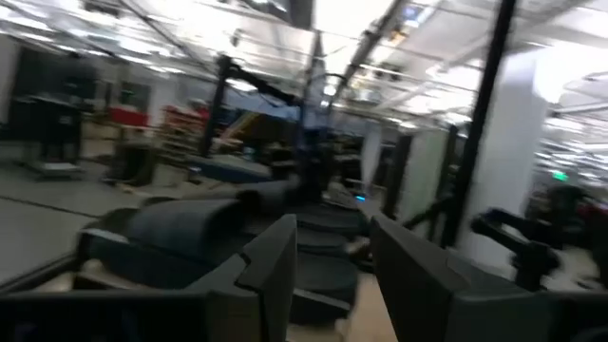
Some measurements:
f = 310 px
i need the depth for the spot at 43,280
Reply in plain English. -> About 43cm.
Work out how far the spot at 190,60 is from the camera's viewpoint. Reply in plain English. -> About 423cm from the camera.
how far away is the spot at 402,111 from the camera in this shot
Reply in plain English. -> Depth: 424cm.
